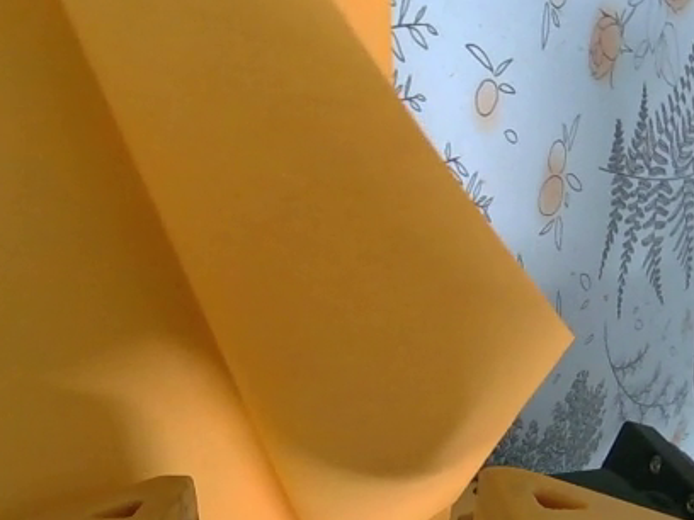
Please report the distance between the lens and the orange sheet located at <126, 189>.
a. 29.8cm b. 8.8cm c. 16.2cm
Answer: b
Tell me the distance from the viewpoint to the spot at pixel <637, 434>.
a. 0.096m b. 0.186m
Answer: b
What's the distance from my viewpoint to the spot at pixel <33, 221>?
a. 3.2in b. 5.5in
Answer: a
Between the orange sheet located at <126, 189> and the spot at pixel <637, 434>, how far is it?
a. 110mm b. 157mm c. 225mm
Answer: b
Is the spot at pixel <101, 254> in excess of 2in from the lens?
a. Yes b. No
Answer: a
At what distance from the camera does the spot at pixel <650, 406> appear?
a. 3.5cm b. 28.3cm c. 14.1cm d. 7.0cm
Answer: b
